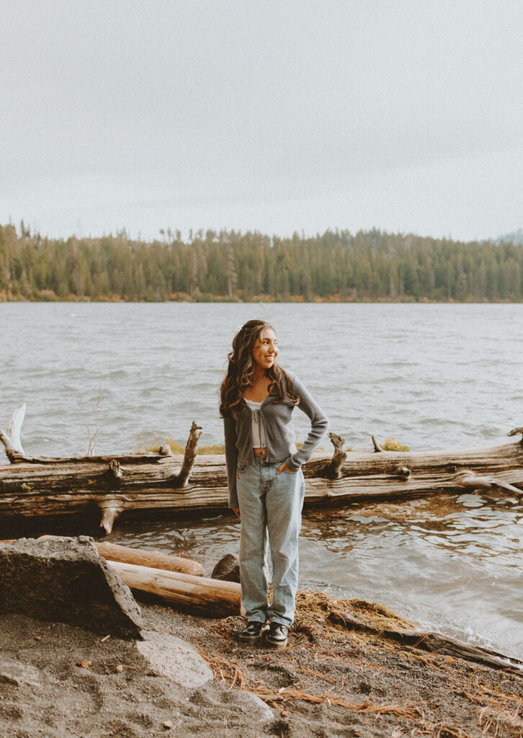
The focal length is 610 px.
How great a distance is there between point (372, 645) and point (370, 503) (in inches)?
186

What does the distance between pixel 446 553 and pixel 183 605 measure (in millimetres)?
4223

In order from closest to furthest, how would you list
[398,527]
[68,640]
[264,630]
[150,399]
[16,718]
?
[16,718] < [68,640] < [264,630] < [398,527] < [150,399]

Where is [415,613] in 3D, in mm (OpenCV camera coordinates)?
(1565, 2489, 6191)

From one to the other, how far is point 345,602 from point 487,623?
1.56 metres

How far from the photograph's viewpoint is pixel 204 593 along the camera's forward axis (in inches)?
199

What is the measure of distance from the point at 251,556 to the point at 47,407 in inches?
611

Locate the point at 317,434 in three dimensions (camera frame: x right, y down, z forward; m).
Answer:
(0.41, 0.48, 4.45)

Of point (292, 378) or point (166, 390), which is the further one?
point (166, 390)

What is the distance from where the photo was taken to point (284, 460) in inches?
175

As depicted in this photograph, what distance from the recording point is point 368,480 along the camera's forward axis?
920 cm

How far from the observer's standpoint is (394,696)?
376 centimetres

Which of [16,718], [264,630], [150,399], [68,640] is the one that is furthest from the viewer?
[150,399]

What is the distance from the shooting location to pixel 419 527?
8.67m

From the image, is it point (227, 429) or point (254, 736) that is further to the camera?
point (227, 429)

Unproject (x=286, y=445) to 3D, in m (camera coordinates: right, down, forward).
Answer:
(0.18, 0.55, 4.44)

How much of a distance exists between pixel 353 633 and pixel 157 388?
18.9 metres

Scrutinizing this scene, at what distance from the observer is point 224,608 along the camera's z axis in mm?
4988

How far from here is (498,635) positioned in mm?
5828

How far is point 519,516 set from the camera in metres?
9.23

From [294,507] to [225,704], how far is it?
4.91 ft

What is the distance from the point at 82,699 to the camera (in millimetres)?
3166

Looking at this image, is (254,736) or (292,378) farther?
(292,378)
